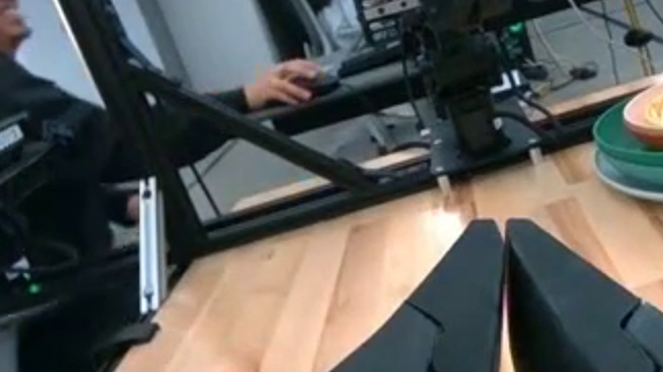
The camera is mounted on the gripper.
**Question:** which is nearer, the surface at (296, 276) or the surface at (384, 120)
**Answer:** the surface at (296, 276)

**Question:** between the surface at (661, 268) and the surface at (228, 296) which is further from camera
**Answer:** the surface at (228, 296)

**Question:** I need to know which of the surface at (594, 311) and the surface at (313, 128) is farther from the camera.
**Answer:** the surface at (313, 128)

**Question:** Depth of the surface at (66, 255) from the viewer? Report lengths in mm.
**Answer:** about 890 mm

